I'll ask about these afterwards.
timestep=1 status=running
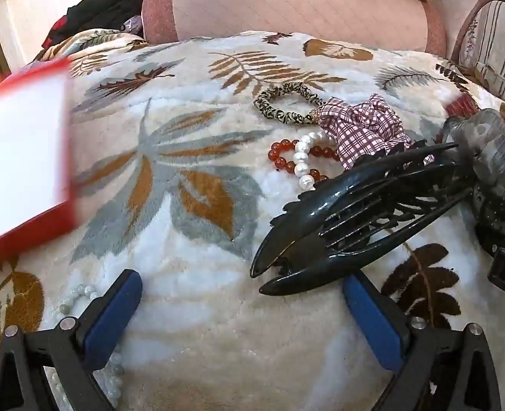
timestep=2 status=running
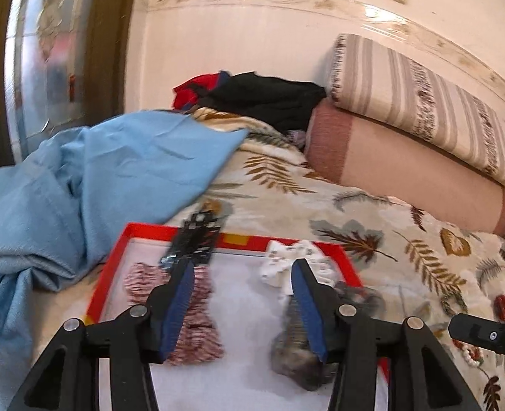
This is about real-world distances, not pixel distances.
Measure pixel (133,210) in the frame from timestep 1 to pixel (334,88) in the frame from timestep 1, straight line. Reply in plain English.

Close to 8.7 inches.

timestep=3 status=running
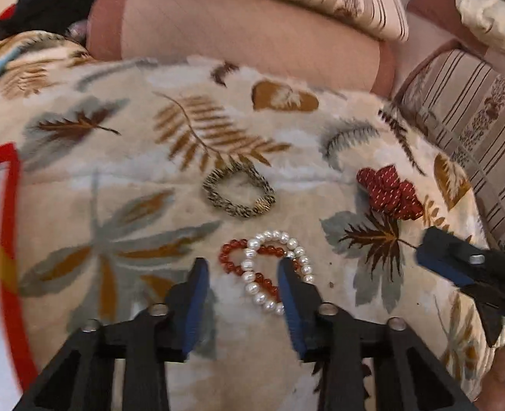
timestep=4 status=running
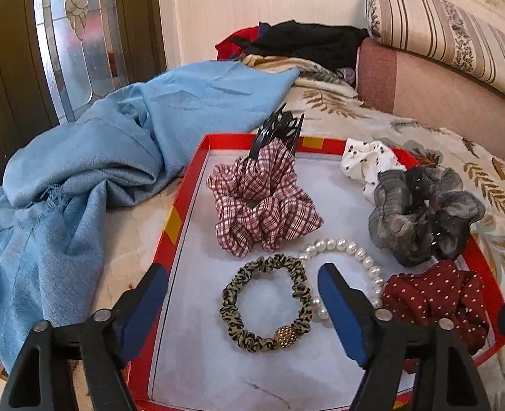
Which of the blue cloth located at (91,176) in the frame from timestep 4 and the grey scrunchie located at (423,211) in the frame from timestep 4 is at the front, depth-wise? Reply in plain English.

The closer one is the grey scrunchie.

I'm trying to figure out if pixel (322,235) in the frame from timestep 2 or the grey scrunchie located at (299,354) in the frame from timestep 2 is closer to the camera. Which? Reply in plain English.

I'd say the grey scrunchie located at (299,354) in the frame from timestep 2.

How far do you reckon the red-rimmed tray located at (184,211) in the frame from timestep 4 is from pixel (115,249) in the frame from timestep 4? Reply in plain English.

It's about 2.8 inches.

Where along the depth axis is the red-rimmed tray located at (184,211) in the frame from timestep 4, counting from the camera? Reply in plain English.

About 7.4 inches.

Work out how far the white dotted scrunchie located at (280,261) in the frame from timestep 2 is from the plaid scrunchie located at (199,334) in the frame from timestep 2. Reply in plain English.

They're about 4.3 inches apart.

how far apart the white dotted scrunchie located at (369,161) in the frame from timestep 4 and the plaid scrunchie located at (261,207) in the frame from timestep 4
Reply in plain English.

Roughly 5.0 inches.

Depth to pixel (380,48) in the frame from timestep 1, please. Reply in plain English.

16.2 inches.

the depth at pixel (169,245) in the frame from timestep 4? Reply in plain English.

6.2 inches, roughly.

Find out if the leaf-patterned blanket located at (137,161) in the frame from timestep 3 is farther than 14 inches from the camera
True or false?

False.

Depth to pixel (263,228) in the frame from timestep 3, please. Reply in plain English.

8.0 inches, roughly.

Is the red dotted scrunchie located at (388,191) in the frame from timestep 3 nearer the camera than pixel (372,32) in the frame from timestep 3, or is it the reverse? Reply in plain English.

That would be the red dotted scrunchie located at (388,191) in the frame from timestep 3.

